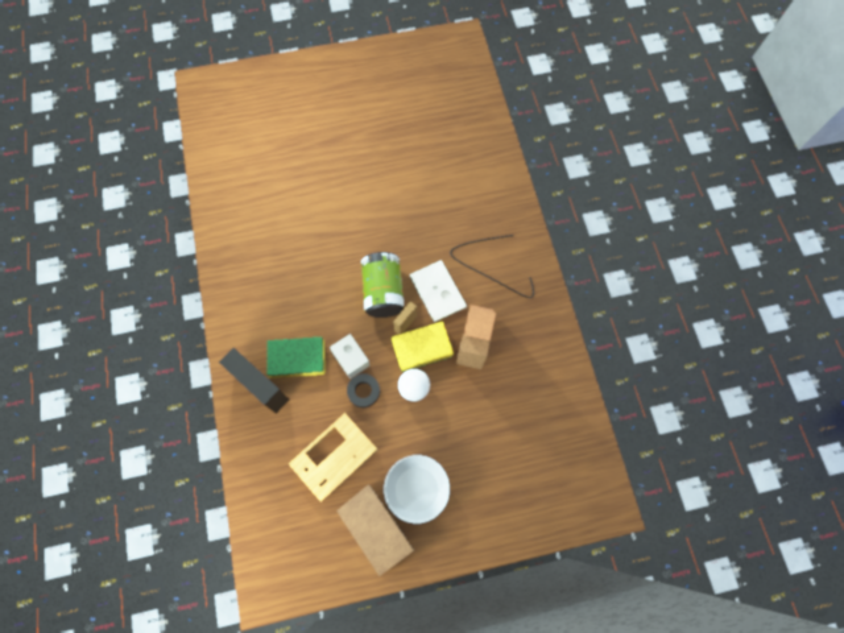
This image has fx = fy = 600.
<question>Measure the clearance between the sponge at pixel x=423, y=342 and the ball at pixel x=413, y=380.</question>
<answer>0.3 in.</answer>
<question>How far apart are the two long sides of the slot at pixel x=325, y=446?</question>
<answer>1.3 in.</answer>
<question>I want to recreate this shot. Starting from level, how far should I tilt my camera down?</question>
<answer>71 degrees.</answer>
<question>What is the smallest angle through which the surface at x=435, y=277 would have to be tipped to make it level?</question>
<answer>0 degrees.</answer>
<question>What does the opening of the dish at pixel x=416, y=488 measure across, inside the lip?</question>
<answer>4.3 in.</answer>
